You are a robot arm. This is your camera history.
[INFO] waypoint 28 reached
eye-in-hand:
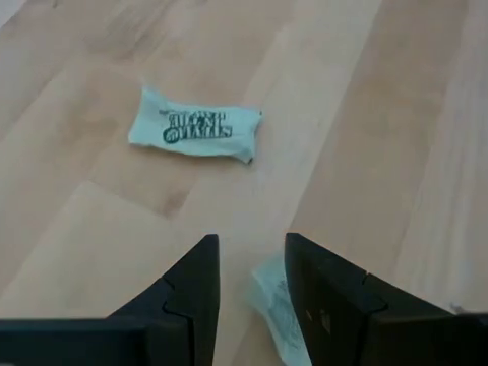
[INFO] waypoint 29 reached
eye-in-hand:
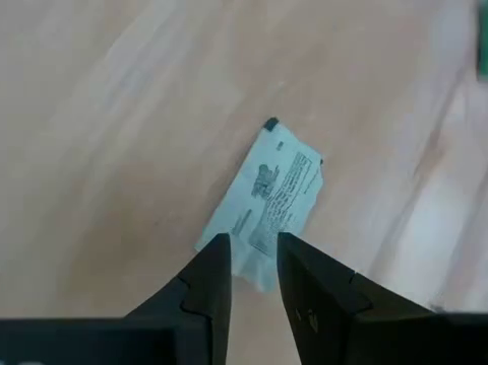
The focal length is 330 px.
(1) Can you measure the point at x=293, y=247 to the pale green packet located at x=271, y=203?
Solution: Approximately 3.4cm
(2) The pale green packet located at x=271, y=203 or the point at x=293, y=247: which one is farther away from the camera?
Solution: The pale green packet located at x=271, y=203
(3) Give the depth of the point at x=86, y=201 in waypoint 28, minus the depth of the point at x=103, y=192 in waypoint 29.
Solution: 3.9cm
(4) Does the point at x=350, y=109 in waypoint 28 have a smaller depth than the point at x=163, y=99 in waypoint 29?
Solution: No
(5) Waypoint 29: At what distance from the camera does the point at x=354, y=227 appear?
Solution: Approximately 14.8cm
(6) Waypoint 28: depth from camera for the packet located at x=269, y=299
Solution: Approximately 12.8cm
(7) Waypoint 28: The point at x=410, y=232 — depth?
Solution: Approximately 14.7cm
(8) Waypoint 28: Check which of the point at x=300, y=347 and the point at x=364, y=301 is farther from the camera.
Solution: The point at x=300, y=347
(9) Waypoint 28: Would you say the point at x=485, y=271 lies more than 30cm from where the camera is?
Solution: No
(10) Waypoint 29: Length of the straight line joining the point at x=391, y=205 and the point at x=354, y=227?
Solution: Approximately 2.5cm
